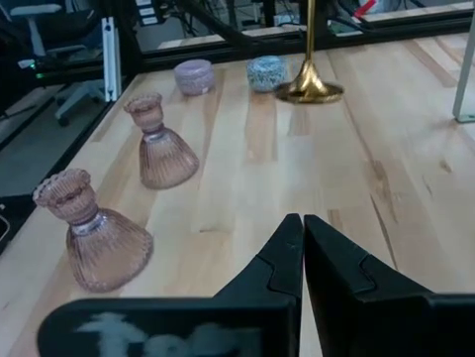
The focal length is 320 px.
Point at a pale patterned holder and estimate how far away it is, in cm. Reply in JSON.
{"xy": [108, 242], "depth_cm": 25.9}
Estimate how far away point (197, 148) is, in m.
0.409
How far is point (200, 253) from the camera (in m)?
0.283
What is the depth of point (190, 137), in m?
0.430
